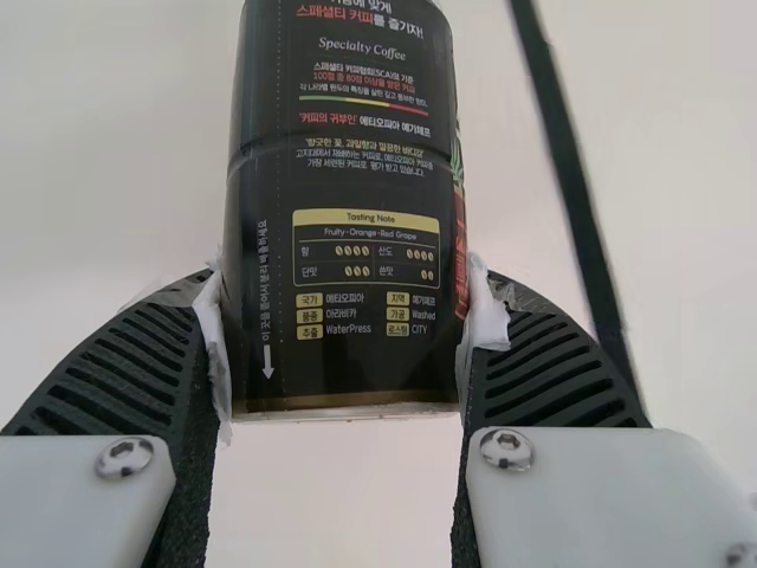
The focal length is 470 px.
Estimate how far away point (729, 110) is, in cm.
29.6
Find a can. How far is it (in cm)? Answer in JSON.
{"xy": [345, 290], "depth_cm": 9.4}
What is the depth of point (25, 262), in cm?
23.3
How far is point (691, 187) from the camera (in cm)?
28.4
